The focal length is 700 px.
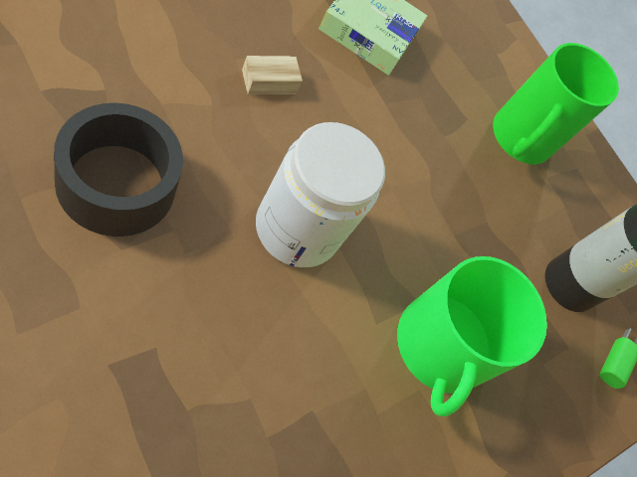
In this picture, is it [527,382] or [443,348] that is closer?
[443,348]

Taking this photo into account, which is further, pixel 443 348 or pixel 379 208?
pixel 379 208

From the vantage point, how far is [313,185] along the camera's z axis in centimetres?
51.1

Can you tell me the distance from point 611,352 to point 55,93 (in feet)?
1.85

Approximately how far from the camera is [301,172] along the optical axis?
1.685ft

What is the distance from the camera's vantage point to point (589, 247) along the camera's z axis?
636mm

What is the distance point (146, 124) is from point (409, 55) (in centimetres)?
32.8

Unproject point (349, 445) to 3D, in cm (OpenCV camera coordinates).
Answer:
(2.5, 16.6, 55.9)

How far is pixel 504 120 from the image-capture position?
741 mm

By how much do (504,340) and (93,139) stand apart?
392 mm

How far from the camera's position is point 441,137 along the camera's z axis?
73.1 cm

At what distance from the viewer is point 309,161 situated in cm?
51.9

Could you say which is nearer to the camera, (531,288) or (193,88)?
(531,288)

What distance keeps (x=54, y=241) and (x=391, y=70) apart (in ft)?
1.26

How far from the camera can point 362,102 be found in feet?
2.36

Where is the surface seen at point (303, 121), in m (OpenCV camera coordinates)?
(-0.015, -0.114, 0.684)

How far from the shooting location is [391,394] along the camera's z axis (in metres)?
0.59

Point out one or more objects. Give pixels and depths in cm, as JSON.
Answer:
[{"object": "plug", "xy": [620, 362], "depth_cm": 65.5}, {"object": "block", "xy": [272, 75], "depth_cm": 66.9}, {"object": "jar", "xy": [319, 194], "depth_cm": 51.1}, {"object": "mug", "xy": [555, 103], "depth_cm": 67.6}]
